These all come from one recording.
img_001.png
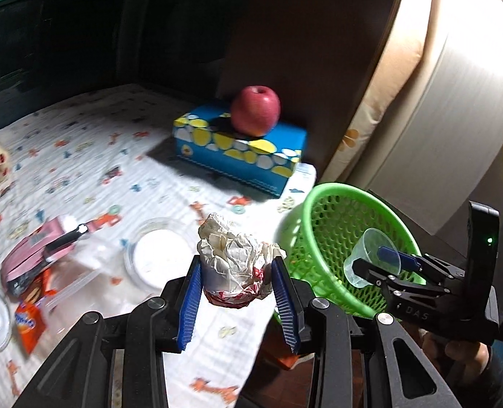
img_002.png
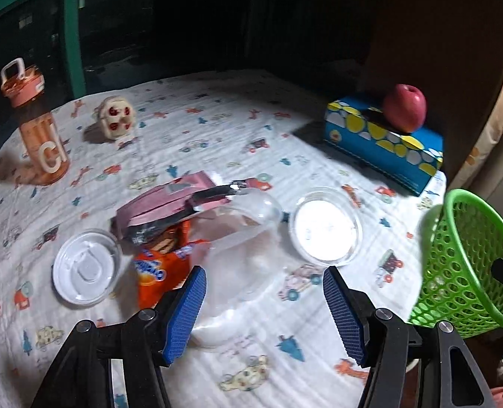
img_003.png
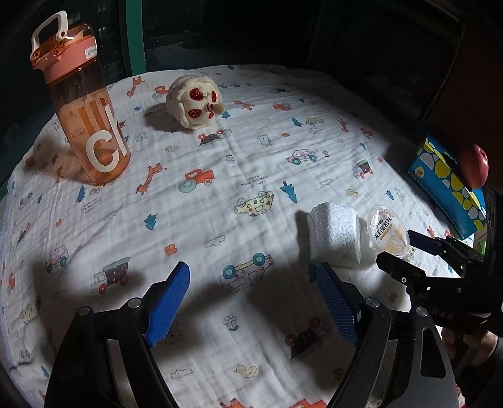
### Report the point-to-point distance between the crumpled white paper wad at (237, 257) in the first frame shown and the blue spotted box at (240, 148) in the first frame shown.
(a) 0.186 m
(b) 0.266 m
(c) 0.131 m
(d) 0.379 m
b

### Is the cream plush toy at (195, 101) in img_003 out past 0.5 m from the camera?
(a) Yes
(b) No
b

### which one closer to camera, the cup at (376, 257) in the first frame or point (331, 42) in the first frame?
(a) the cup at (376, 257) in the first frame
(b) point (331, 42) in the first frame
a

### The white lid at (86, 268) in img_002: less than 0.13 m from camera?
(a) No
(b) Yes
a

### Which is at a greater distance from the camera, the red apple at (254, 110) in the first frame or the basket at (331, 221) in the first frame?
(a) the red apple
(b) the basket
b

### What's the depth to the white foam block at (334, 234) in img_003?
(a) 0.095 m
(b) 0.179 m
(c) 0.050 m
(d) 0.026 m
b

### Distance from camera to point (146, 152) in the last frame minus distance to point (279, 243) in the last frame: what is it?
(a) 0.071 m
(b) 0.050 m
b

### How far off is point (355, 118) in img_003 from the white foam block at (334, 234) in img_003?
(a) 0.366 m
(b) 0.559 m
a

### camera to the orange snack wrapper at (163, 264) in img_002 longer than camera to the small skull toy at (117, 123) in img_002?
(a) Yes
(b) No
b

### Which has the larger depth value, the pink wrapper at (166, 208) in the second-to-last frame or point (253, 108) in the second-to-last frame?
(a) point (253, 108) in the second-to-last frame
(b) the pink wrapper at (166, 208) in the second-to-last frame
a

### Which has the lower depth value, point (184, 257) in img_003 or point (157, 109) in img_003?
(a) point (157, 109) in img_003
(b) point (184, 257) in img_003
b

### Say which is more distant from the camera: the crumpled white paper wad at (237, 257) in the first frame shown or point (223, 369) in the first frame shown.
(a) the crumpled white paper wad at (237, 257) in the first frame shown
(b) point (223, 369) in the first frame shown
b

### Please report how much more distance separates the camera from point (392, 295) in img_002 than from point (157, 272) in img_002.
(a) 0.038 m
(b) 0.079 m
a

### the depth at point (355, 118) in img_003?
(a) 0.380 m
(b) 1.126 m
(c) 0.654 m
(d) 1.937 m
a

